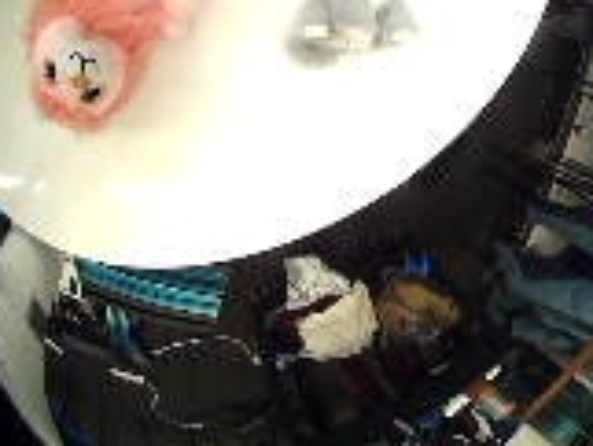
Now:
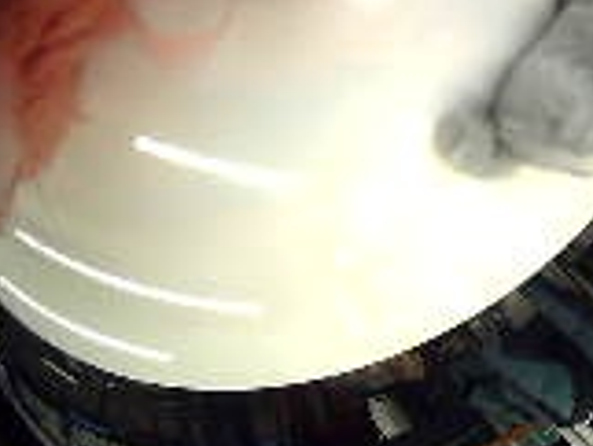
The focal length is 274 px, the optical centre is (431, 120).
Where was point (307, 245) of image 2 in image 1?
[247, 118]
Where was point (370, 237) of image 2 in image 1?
[277, 111]
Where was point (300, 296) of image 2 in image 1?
[252, 154]
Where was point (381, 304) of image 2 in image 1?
[303, 161]
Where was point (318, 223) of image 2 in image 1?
[248, 105]
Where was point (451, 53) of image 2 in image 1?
[281, 14]
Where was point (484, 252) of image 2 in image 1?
[365, 124]
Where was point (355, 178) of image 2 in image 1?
[258, 80]
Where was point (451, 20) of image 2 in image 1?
[275, 1]
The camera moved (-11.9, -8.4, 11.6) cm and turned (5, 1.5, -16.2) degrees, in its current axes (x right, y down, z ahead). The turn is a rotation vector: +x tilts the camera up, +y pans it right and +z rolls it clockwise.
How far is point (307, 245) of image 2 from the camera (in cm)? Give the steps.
In image 1: (247, 118)
Lens distortion: too large to triangulate
Depth ≈ 10.4 cm
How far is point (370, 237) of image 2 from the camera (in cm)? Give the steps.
In image 1: (277, 111)
Lens distortion: too large to triangulate
Depth ≈ 12.0 cm
